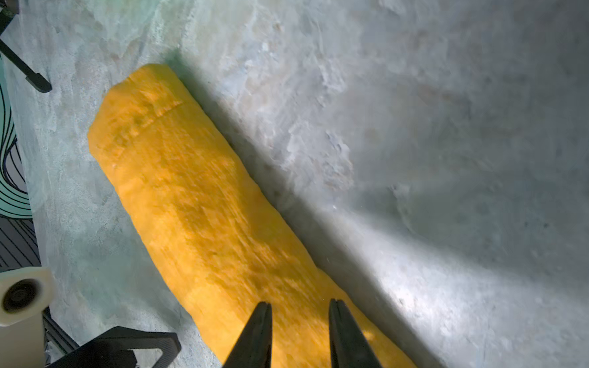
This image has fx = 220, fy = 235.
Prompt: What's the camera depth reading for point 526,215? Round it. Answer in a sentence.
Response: The distance from the camera to point 526,215 comes out to 9 centimetres.

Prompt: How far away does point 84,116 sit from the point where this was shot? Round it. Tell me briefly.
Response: From the lens, point 84,116 is about 27 centimetres away.

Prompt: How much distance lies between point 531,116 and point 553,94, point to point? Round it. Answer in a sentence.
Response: In the real scene, point 531,116 and point 553,94 are separated by 1 centimetre, point to point.

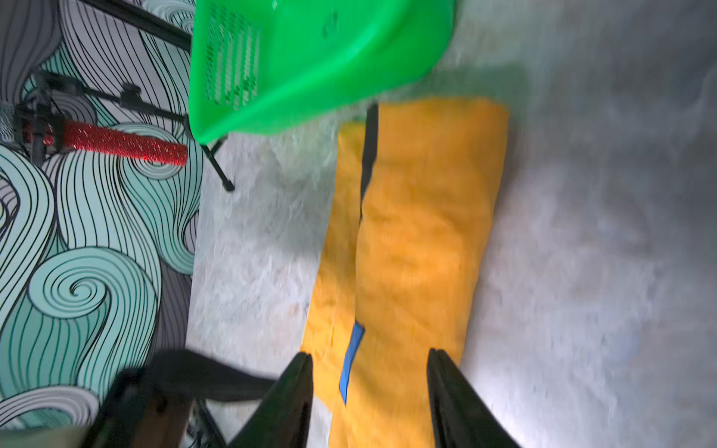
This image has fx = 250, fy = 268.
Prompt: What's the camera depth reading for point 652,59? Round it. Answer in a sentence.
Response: The distance from the camera to point 652,59 comes out to 13 centimetres.

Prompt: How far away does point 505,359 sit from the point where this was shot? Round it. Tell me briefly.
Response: From the lens, point 505,359 is about 16 centimetres away.

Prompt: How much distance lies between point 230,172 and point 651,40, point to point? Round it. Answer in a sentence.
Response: In the real scene, point 230,172 and point 651,40 are separated by 54 centimetres, point to point.

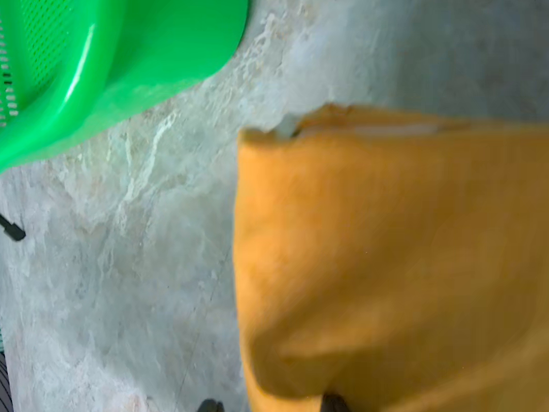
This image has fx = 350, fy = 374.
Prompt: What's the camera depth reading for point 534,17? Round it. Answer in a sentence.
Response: The distance from the camera to point 534,17 comes out to 11 centimetres.

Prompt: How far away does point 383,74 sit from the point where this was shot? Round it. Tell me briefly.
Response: From the lens, point 383,74 is about 14 centimetres away.

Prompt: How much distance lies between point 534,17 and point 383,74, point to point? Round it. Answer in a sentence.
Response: In the real scene, point 534,17 and point 383,74 are separated by 5 centimetres, point to point.

